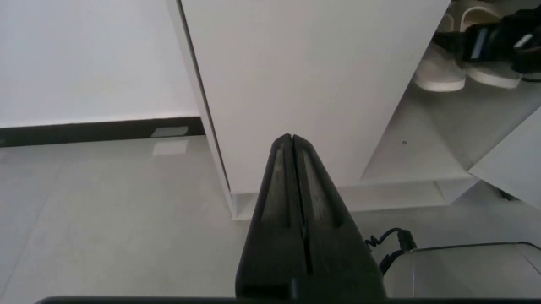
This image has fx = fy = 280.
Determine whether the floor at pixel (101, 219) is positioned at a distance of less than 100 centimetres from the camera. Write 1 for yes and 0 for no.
1
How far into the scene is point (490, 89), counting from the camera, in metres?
approx. 0.446 metres
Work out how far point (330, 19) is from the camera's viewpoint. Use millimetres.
approx. 254 millimetres
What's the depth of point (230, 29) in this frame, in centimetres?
approx. 25.2 centimetres
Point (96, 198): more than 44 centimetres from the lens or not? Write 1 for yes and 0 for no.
1
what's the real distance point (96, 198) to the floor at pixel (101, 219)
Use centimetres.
approx. 5.5 centimetres
